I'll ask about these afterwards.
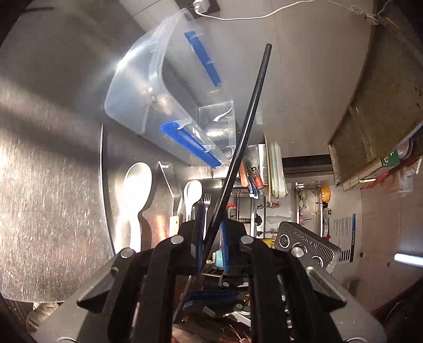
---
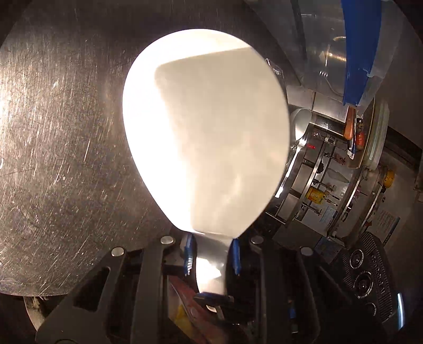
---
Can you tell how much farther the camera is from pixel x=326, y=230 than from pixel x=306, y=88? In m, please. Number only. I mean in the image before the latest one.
1.458
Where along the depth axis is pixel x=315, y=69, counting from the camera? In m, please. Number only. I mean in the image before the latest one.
0.371
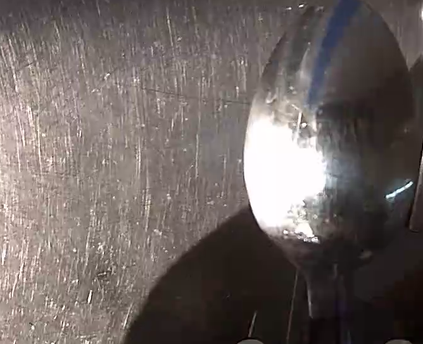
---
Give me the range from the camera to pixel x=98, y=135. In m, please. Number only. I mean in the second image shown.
0.079
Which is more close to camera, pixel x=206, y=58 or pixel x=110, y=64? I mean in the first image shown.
pixel x=110, y=64
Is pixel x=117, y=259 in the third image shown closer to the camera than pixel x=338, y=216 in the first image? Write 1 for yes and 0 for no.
1
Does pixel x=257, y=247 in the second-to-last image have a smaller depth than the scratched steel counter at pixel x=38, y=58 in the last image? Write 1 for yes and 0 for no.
1
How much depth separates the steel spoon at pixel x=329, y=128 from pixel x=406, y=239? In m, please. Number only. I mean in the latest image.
0.174
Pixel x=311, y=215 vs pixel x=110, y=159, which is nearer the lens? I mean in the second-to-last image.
pixel x=110, y=159
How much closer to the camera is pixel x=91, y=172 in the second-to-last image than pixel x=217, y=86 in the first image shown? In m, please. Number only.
0.432
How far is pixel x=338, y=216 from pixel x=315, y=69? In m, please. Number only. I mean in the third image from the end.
2.610
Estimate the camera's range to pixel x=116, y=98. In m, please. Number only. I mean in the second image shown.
0.078
